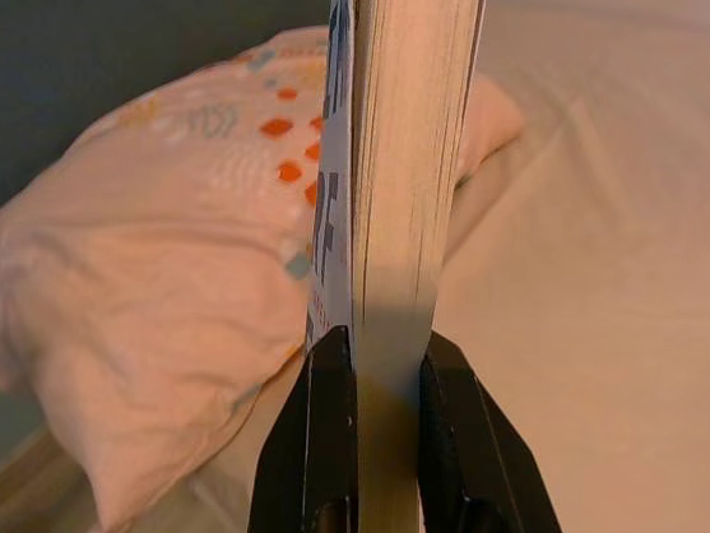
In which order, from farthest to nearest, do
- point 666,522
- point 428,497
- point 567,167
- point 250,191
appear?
1. point 567,167
2. point 250,191
3. point 666,522
4. point 428,497

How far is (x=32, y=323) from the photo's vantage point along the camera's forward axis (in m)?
0.403

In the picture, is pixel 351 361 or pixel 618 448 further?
pixel 618 448

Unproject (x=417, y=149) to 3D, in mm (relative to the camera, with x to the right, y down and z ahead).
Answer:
(10, -19, 84)

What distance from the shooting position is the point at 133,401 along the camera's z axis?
363mm

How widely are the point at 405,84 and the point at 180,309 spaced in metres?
0.343

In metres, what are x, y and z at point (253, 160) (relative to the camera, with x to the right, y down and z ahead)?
(-0.090, -0.093, 0.457)

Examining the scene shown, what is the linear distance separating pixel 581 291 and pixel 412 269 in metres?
0.429

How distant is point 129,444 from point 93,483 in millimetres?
35

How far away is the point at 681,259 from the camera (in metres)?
0.476

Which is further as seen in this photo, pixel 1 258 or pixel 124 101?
pixel 124 101

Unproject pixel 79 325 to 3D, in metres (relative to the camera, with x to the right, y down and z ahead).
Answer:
(-0.208, 0.045, 0.385)

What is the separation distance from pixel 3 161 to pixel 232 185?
0.911 ft

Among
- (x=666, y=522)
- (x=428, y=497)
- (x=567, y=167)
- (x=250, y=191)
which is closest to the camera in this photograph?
(x=428, y=497)

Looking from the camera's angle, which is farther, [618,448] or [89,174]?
[89,174]

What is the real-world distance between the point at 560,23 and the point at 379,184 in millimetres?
890

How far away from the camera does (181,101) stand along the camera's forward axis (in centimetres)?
53.4

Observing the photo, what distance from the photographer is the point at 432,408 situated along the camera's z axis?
8.1 centimetres

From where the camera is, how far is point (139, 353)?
37.4 centimetres

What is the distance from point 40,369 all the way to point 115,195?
0.508 feet

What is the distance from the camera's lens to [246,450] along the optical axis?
0.421m

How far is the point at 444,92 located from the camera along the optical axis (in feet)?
0.274

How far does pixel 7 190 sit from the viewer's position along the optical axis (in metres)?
0.543
